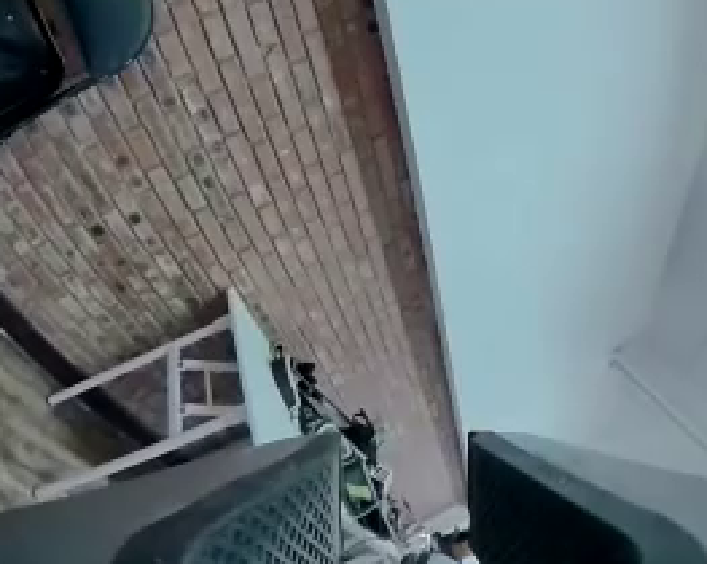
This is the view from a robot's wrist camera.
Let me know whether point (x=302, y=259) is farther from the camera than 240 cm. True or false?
false

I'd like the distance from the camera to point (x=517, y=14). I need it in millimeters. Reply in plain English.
The camera sees point (x=517, y=14) at a depth of 906 mm.

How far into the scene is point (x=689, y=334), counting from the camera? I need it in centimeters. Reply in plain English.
Seen from the camera, point (x=689, y=334) lies at a depth of 216.2 cm.

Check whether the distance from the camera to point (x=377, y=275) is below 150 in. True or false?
true

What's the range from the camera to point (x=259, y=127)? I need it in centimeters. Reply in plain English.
The distance between the lens and point (x=259, y=127) is 103.9 cm.

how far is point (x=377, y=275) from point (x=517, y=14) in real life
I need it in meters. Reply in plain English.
The distance separating point (x=517, y=14) and point (x=377, y=275) is roughly 0.986 m.

